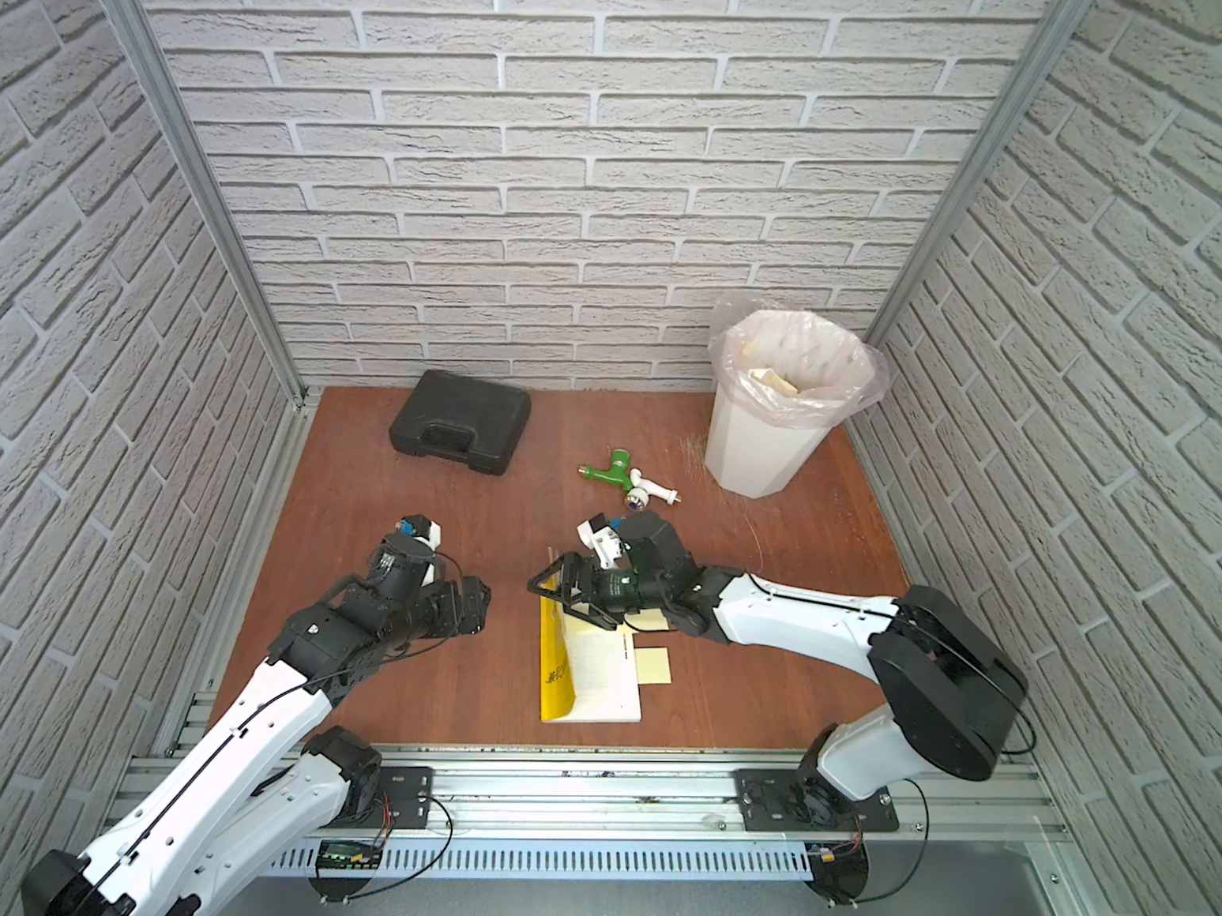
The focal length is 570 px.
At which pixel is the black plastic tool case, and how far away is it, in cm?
(468, 420), 109.5 cm
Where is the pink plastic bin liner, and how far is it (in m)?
(828, 388), 0.840 m
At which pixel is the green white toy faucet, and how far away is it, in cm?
(639, 489), 104.2 cm
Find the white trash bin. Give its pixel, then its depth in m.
(780, 387), 0.832 m
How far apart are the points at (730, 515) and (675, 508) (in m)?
0.099
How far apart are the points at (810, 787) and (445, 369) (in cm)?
94.5
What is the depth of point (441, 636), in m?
0.672
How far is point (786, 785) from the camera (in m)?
0.762
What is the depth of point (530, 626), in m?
0.900
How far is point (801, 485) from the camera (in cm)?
109.1
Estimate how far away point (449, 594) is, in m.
0.672
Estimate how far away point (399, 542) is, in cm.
60.3
